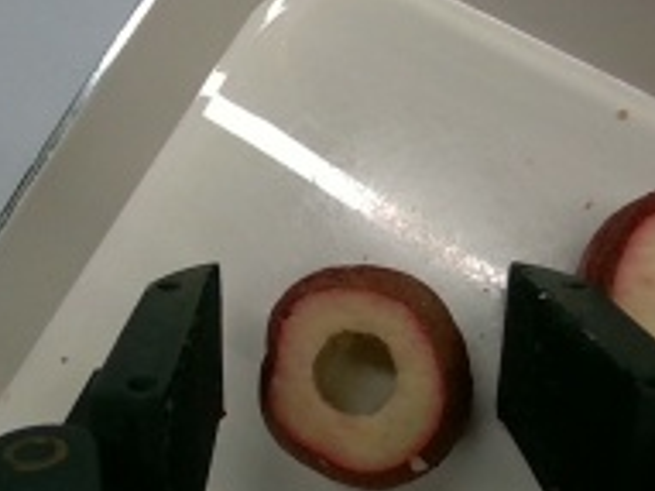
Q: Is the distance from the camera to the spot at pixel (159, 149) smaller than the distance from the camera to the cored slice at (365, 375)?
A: No.
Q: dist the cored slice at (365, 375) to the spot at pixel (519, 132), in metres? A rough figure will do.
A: It comes to 0.05 metres.
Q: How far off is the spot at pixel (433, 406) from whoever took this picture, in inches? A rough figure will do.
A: Somewhere near 4 inches.
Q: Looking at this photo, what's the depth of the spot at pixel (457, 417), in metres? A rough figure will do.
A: I'd estimate 0.10 metres.
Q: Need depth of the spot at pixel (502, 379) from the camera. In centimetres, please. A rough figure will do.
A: Its depth is about 9 centimetres.
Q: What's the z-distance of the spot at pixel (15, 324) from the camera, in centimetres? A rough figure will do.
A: I'd say 13 centimetres.
